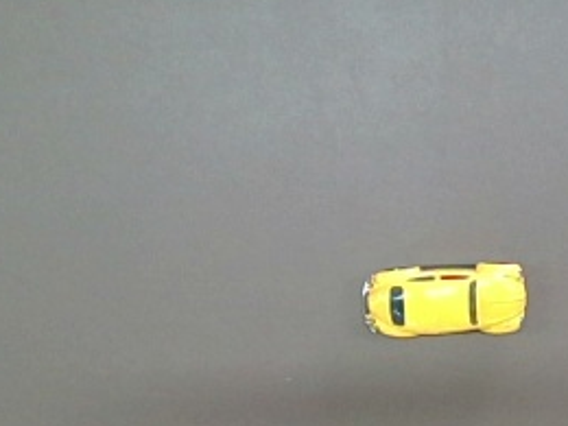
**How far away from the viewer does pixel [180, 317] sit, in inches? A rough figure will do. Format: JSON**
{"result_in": 24}

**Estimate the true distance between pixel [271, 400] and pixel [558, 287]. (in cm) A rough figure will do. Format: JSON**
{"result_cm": 21}

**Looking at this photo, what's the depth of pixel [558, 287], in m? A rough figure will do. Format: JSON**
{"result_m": 0.56}

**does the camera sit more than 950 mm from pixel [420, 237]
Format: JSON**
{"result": false}

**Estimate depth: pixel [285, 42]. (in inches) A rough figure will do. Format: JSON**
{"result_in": 23}

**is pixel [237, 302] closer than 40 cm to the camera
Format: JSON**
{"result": false}

